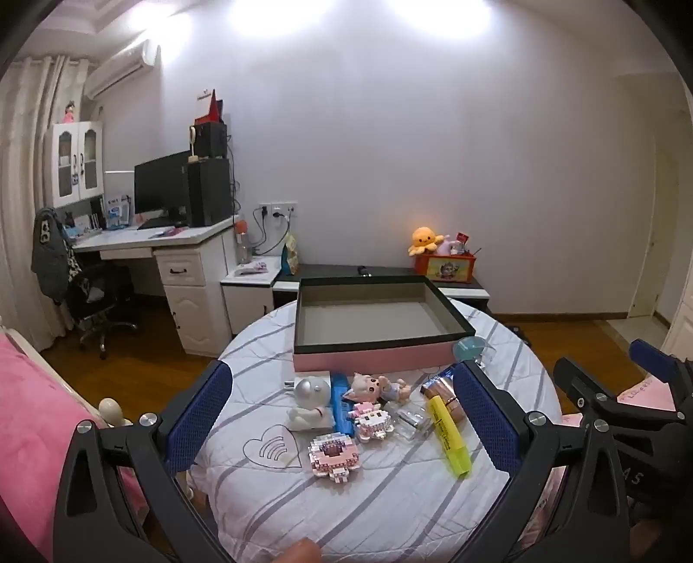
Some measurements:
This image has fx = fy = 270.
Input: How much is the distance from the point at (391,432) to the point at (287,147)?
1: 5 feet 2: 8 feet 3: 3 feet 4: 12 feet
Output: 1
Input: How far into the scene is the point at (287,147), counting from the camera?
1: 10 feet 2: 21 feet 3: 45 feet 4: 5 feet
Output: 4
Input: From where the camera is, is the point at (353,240) the more distant one compared to the point at (391,432)?
1: No 2: Yes
Output: 2
